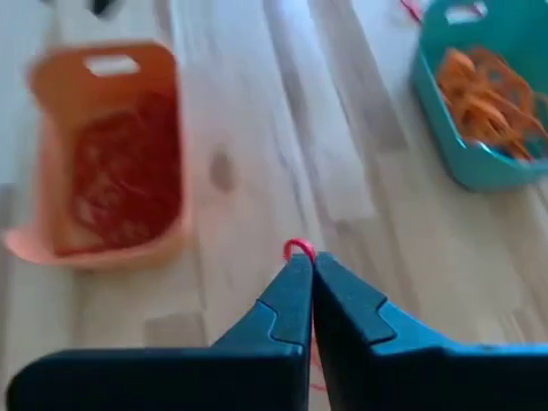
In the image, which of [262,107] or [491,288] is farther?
[262,107]

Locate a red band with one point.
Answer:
[298,248]

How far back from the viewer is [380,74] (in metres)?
0.328

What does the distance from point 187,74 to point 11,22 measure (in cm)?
17.7

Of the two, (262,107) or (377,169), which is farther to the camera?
(262,107)

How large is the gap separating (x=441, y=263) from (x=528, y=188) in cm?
10.0

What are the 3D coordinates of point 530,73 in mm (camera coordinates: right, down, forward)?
(213, -109, 302)

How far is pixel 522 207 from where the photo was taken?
0.282 metres

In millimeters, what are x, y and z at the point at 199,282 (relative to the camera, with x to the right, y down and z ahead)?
(-51, 53, 257)

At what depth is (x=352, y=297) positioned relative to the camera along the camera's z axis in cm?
7.6

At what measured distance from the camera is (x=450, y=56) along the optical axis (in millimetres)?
297

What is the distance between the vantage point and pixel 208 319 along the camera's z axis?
24.8 centimetres

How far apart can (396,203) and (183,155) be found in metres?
0.161

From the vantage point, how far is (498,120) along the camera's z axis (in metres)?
0.275

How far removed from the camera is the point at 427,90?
0.292 metres

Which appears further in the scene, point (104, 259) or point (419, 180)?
point (419, 180)

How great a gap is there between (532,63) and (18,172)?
16.49 inches

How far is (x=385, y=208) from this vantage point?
0.920 feet
